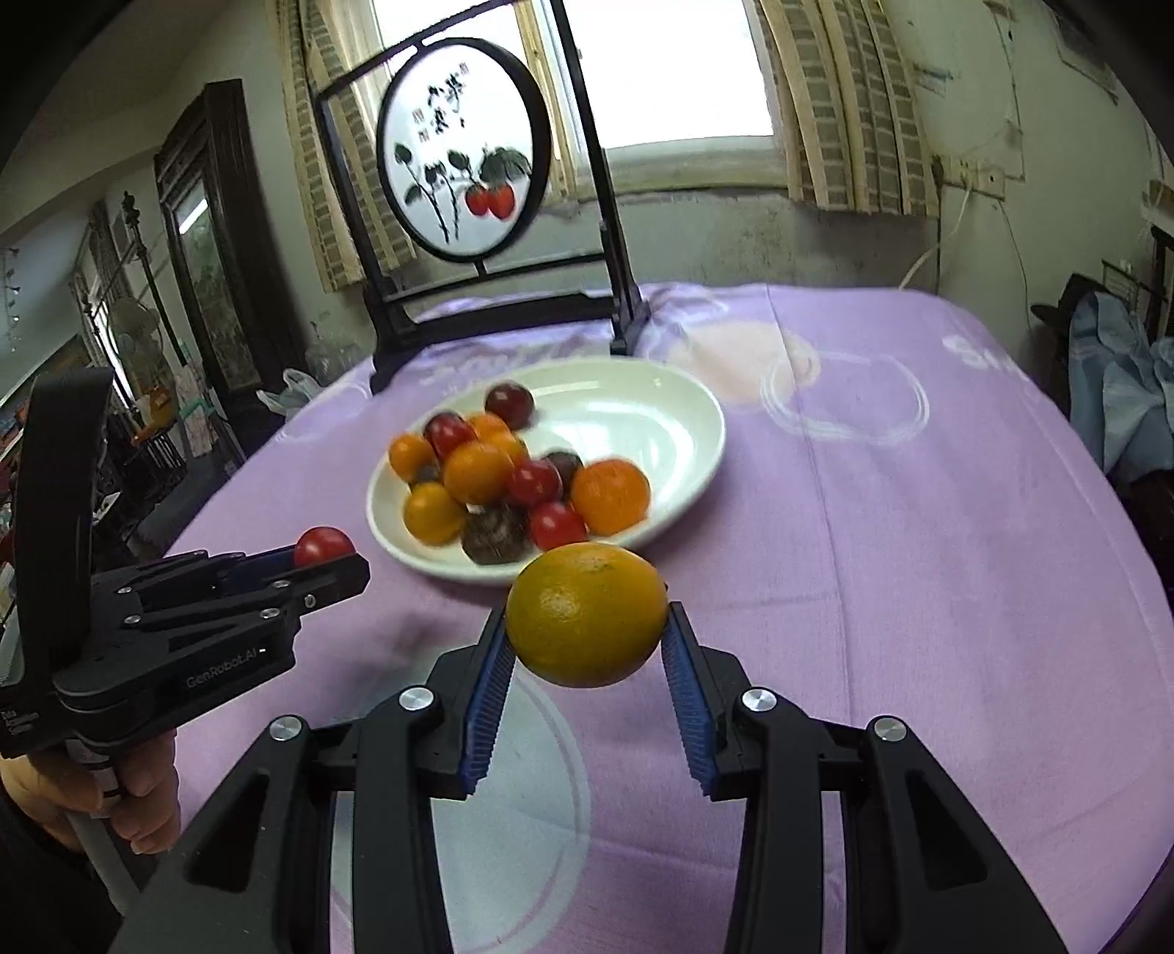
Q: Is a small leftward camera yaw a good way to centre the purple cloth at (907, 538)?
A: No.
Q: Adding atmospheric haze in post, where far objects fade toward gray, which of the yellow-green fruit at (588, 607) or the red tomato at (556, 525) would fade more toward gray?
A: The red tomato.
Q: With view-space z negative in front of the camera, would the yellow-green fruit at (588, 607) or the red tomato at (556, 525) have a z of greater magnitude? Answer the red tomato at (556, 525) or the yellow-green fruit at (588, 607).
A: The red tomato.
